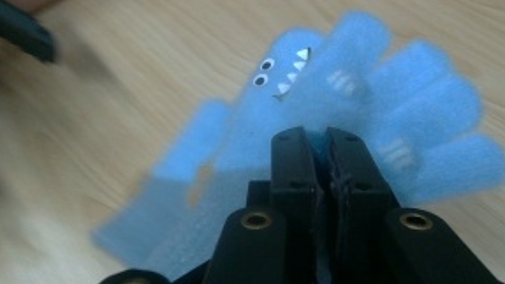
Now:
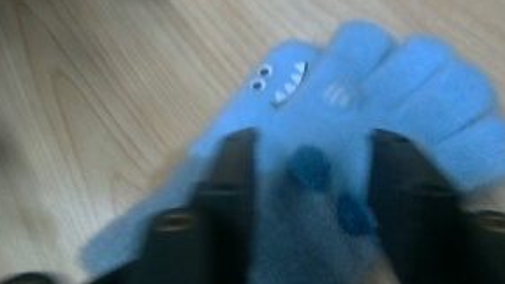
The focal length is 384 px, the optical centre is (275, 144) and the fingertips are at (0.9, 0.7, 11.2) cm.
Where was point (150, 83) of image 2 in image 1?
[110, 137]
